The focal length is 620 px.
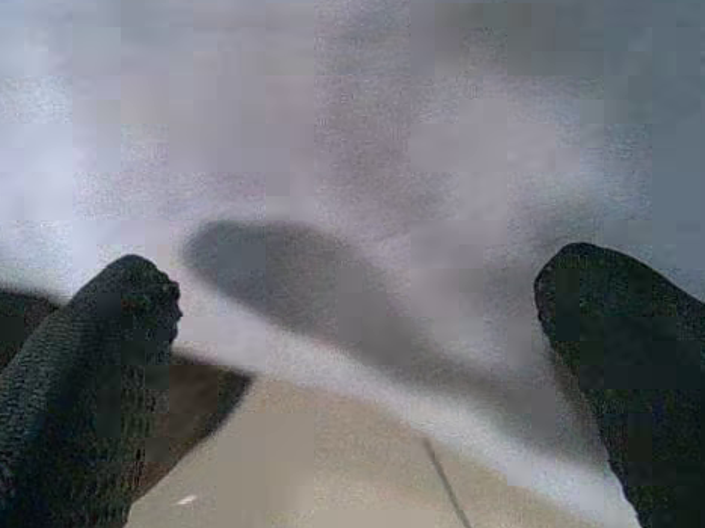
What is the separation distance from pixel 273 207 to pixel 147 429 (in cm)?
4.7

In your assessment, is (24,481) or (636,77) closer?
(24,481)

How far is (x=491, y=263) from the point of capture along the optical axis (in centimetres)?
11.1

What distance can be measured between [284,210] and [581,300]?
0.054 metres

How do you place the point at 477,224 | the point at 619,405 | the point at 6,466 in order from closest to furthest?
the point at 6,466, the point at 619,405, the point at 477,224

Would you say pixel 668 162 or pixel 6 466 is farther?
pixel 668 162

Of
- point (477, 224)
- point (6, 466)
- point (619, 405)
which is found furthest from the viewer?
point (477, 224)

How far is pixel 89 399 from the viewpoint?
0.069m

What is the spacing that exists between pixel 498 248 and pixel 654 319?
0.114 feet

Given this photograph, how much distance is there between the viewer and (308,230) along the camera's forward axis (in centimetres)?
11.7

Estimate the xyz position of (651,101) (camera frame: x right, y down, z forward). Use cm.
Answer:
(4.2, -2.3, 8.7)

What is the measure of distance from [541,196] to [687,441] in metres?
0.042

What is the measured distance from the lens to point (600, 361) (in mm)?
88

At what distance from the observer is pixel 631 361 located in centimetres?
8.1

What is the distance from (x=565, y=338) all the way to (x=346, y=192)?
0.043 meters

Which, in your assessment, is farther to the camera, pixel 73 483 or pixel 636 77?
pixel 636 77

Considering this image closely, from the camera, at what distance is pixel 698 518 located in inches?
2.72

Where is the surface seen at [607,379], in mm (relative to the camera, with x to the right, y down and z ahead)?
(35, 16, 86)

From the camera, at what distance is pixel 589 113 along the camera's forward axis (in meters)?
0.090

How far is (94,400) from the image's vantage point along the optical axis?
0.070 m

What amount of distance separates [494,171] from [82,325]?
0.067 meters

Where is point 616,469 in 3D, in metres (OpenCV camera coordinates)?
(0.037, 0.029, 0.089)

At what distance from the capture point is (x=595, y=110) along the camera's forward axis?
0.295ft
